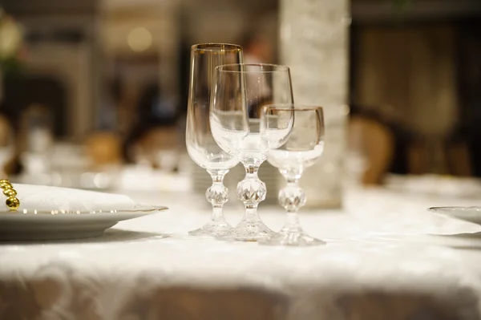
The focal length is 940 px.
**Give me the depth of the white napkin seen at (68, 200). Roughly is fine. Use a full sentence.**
The white napkin seen at (68, 200) has a depth from the camera of 91 centimetres.

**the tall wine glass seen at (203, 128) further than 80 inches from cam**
No.

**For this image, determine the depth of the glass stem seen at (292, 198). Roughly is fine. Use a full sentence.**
The glass stem seen at (292, 198) has a depth from the camera of 88 centimetres.

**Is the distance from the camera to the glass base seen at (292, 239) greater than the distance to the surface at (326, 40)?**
No.

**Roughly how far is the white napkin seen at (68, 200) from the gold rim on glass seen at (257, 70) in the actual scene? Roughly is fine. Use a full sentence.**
The direct distance between the white napkin seen at (68, 200) and the gold rim on glass seen at (257, 70) works out to 22 centimetres.

